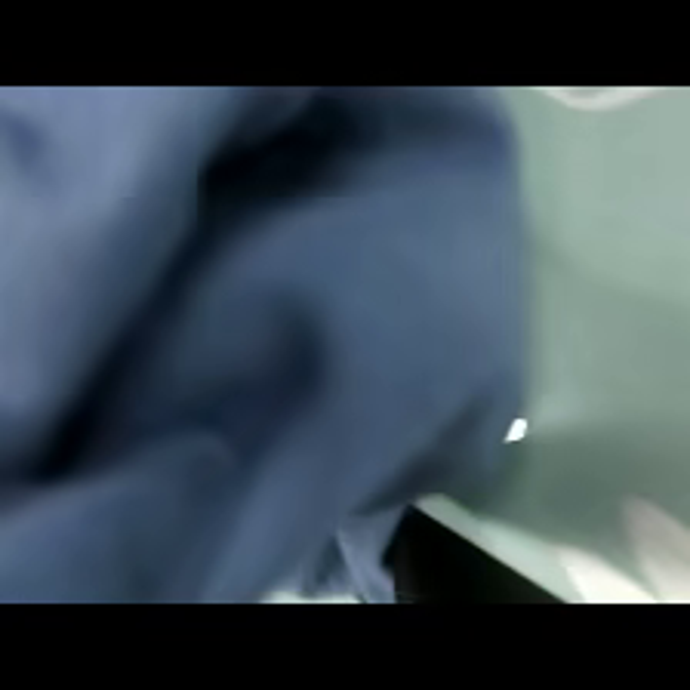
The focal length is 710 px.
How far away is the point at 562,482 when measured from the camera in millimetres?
137

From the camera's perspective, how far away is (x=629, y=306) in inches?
4.36

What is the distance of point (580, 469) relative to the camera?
13.3 centimetres

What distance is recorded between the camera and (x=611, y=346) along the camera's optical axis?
0.382ft

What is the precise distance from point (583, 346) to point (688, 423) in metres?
0.020

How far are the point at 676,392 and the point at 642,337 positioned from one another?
10 mm

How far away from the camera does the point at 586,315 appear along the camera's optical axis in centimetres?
11.7

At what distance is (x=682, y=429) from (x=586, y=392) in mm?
16

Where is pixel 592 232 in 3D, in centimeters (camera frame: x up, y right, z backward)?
(2.3, 4.6, -11.0)

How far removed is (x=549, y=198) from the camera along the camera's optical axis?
0.113 m

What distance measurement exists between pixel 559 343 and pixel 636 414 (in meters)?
0.017

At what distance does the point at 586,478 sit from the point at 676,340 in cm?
3.5

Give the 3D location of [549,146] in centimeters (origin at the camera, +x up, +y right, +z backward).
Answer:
(3.6, 3.8, -10.9)

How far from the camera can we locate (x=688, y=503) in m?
0.119

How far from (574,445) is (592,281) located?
3.3 centimetres

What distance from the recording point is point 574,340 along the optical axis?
122mm

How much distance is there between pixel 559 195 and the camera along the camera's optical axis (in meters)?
0.111

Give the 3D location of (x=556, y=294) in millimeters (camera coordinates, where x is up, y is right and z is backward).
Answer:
(15, 44, -120)
